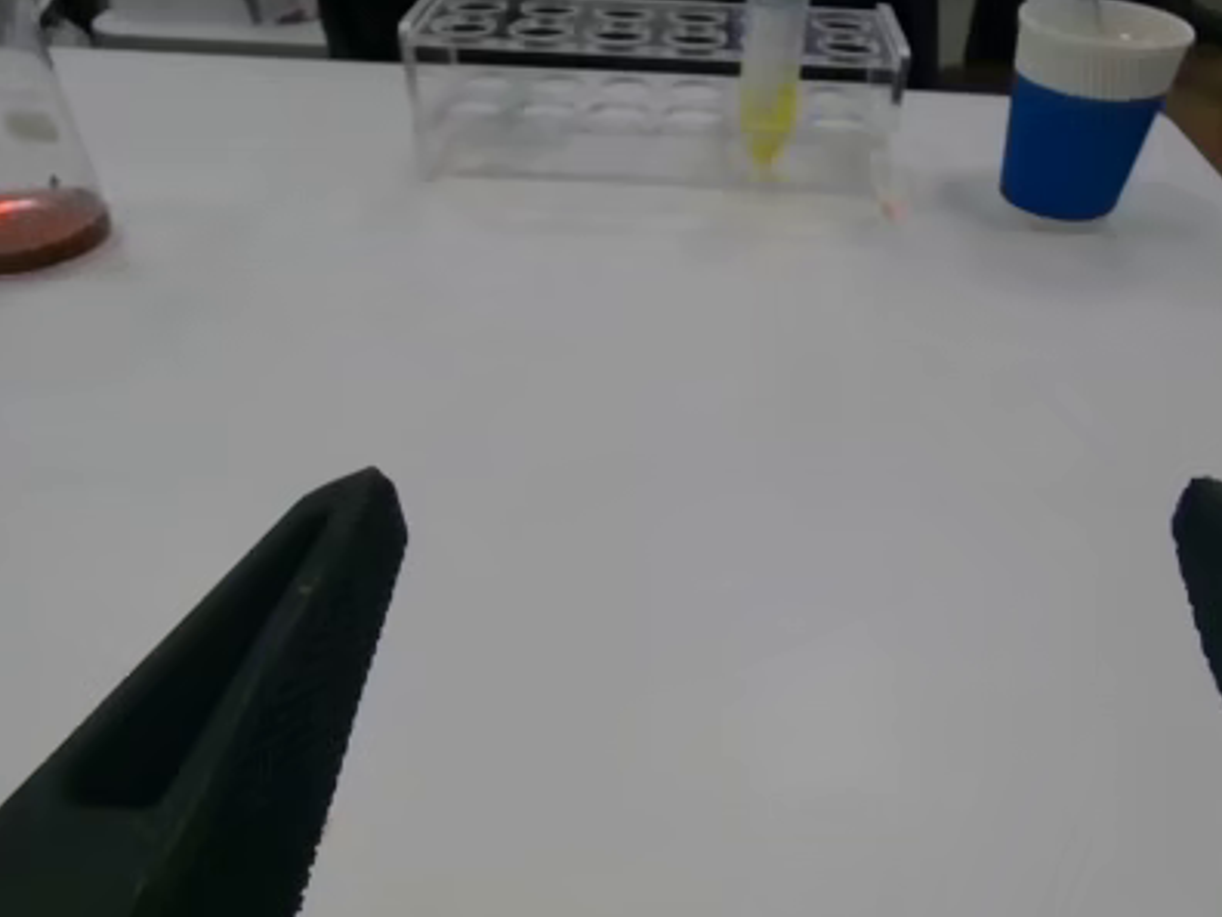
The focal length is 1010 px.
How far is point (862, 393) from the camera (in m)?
0.388
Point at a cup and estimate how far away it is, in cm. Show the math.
Position in the image: (1097, 63)
Edge pixels: (1013, 101), (1153, 118)
Size in the image = sqrt((1153 - 1013)^2 + (118 - 101)^2) = 141 px
True size ≈ 6.4 cm
Depth = focal length * true size / size in the image = 1010 * 6.4 / 141 = 45.8 cm
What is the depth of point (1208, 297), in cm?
45.3
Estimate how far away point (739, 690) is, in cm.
28.0
